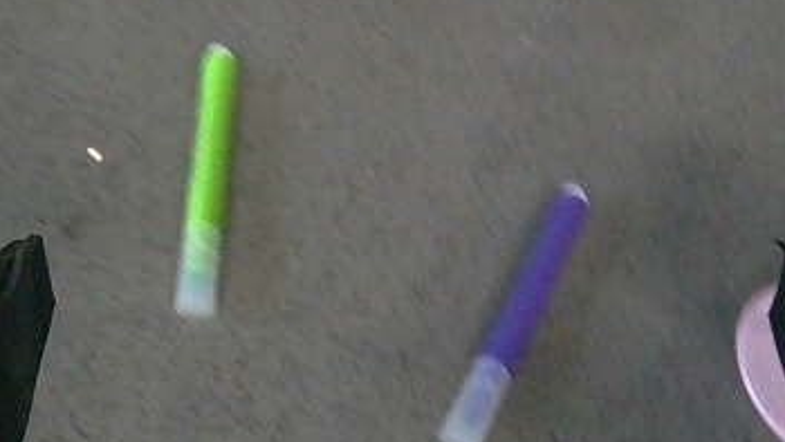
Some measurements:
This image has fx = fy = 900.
Using the camera on the wrist, should the hand be nudged up or down to point right at the purple pen?
Answer:
down
Sideways, where's the purple pen compared to the fingertips? (in inches)
Answer:
2.4 inches to the right
With 17 inches more along my pointing direction, would I still be short of the purple pen? Write 1 for yes and 0 for no.
Answer:
0
